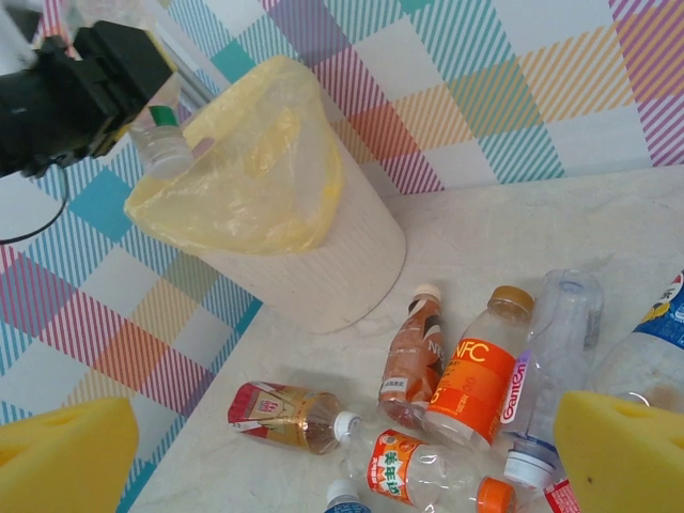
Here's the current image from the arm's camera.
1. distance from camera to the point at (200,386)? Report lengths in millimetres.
761 millimetres
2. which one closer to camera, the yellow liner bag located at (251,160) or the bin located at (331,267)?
the yellow liner bag
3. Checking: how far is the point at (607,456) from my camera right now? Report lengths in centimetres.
7.6 centimetres
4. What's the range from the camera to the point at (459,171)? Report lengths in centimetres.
59.9 centimetres
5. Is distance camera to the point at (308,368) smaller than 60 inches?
yes
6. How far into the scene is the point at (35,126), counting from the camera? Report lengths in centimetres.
26.2 centimetres
